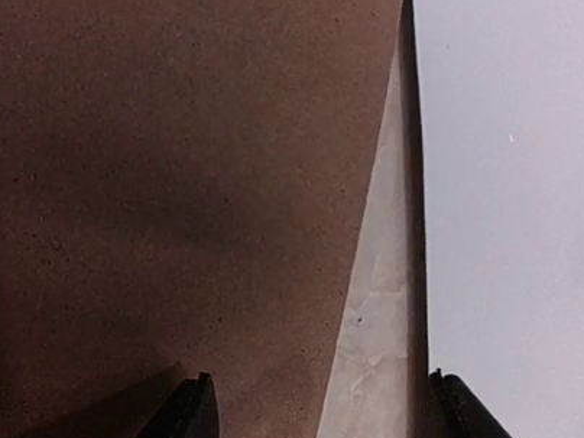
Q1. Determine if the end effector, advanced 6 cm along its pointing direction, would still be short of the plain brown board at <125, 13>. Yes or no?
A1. no

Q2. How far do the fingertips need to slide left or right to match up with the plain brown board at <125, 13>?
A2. 3.8 cm left

